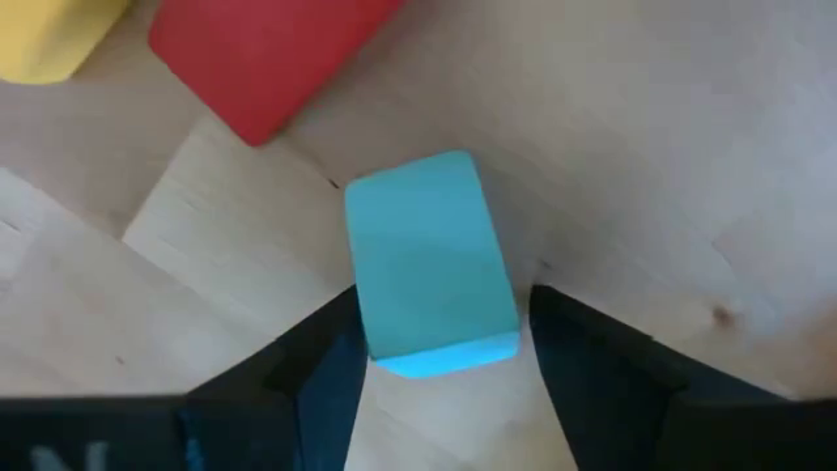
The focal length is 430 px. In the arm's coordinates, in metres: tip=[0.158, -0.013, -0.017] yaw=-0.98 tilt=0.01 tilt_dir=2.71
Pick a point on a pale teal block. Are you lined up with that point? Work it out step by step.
Pale teal block: pixel (428, 267)
Where the gripper would land: (458, 304)
Error right in the picture ≈ -0.008 m
Error up in the picture ≈ 0.019 m
Picture right, in the arm's axes = (cos(yaw), sin(yaw)) = (cos(-0.98), sin(-0.98)) = (0.557, -0.830)
Picture up, in the arm's axes = (-sin(yaw), cos(yaw)) = (0.830, 0.557)
Move = error right · picture right + error up · picture up = -0.008 · (0.557, -0.830) + 0.019 · (0.830, 0.557) = (0.011, 0.017) m
New position = tip + move = (0.158, -0.013) + (0.011, 0.017) = (0.169, 0.004) m
Length of the move = √(0.011² + 0.017²) = 0.02025 m
Lined up (within 0.02 m)? 0.02025 ≥ 0.02, so no
